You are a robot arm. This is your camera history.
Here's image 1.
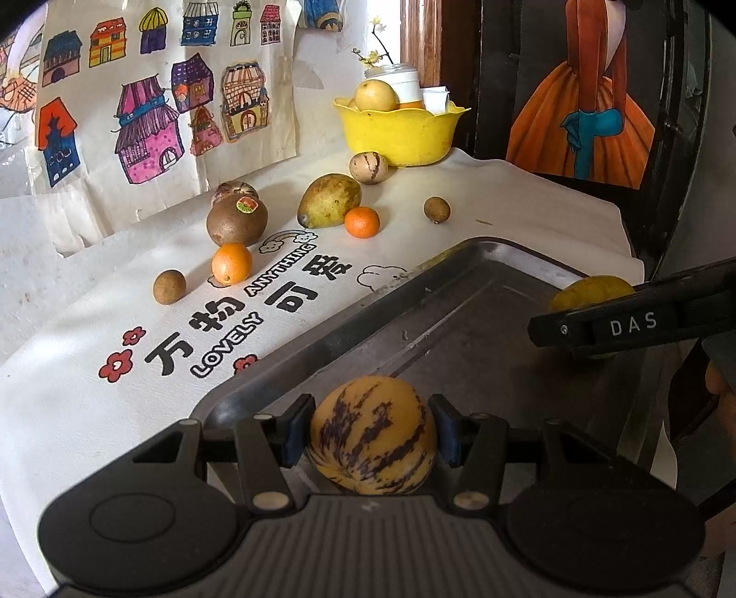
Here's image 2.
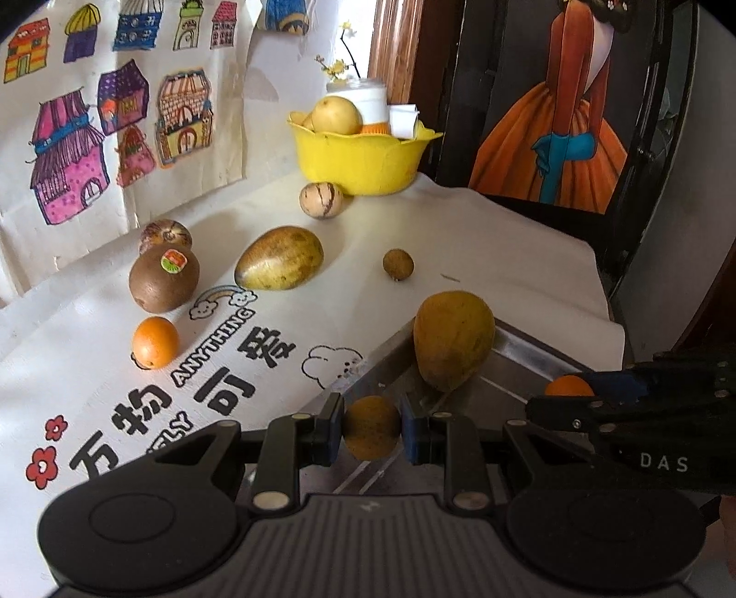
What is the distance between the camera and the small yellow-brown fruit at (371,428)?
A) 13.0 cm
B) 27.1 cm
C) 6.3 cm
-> A
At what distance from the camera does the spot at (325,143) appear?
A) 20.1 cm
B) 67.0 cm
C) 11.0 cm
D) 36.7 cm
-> D
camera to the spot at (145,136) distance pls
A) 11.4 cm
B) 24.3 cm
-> B
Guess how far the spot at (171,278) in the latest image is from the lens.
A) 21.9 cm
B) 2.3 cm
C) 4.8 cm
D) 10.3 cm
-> A
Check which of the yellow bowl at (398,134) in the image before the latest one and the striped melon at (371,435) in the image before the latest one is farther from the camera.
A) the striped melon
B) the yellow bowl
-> B
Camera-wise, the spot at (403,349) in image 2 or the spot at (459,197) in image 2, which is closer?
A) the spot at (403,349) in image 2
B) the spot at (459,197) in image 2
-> A
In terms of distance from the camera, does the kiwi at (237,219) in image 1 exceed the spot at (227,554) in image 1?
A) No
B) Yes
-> B
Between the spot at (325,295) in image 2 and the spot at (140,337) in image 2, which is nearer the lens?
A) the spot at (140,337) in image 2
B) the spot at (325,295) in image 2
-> A
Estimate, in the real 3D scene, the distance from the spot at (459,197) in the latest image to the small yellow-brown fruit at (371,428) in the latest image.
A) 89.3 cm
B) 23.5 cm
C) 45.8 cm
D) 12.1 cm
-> C
